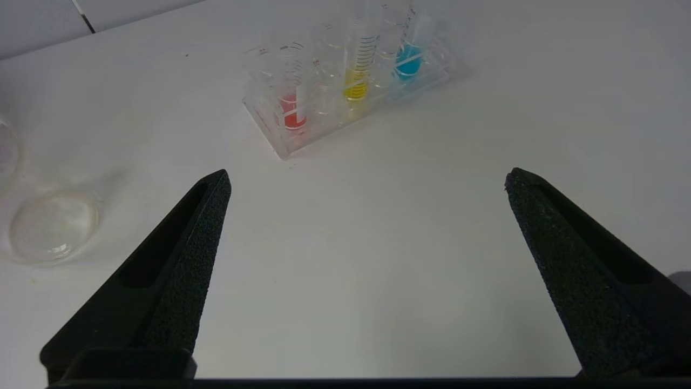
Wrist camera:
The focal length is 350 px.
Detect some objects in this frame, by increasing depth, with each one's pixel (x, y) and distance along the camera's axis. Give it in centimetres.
- clear plastic test tube: [364, 28]; 30.3 cm
- clear glass beaker: [43, 220]; 30.7 cm
- clear plastic test tube: [421, 19]; 34.0 cm
- clear test tube rack: [323, 109]; 38.9 cm

